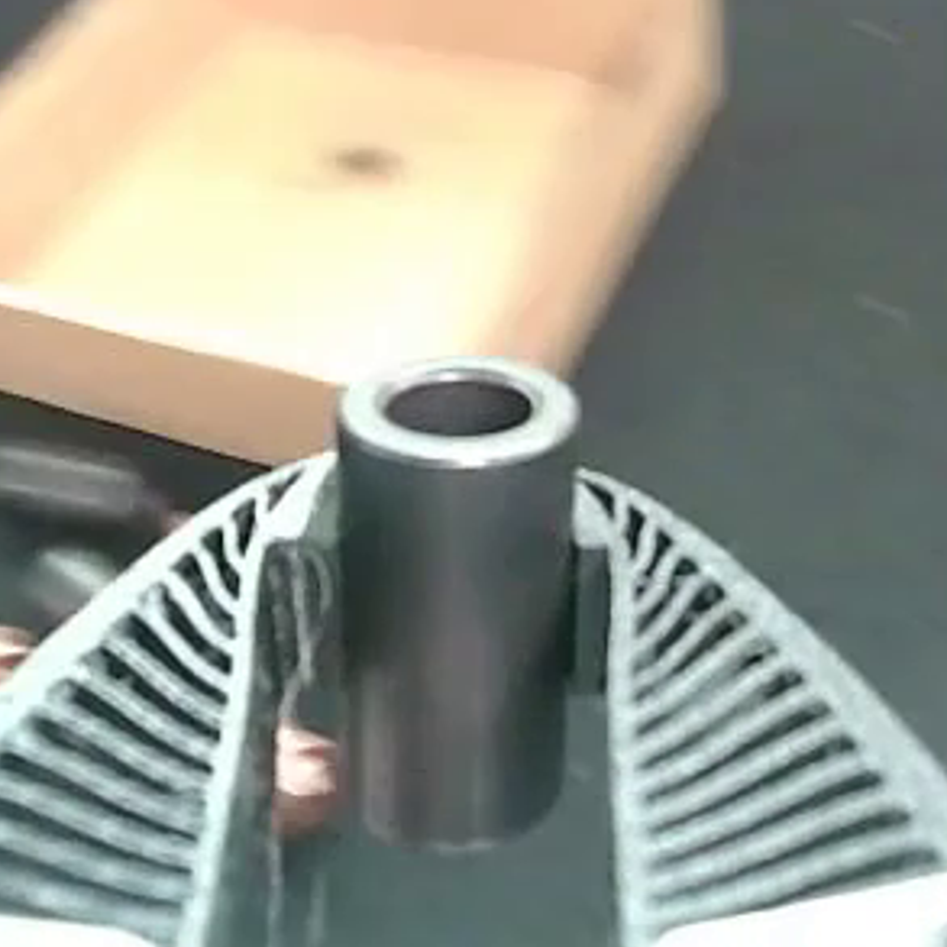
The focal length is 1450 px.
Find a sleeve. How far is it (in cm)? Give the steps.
Position in the image: (457, 648)
Edge pixels: (458, 360), (458, 845)
Apparent size = 845 - 360 = 485 px
Real size ≈ 4.2 cm
Distance from the camera = focal length * real size / apparent size = 1450 * 4.2 / 485 = 12.6 cm
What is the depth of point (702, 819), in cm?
9.0
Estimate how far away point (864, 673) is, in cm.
27.9
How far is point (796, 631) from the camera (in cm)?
10.5
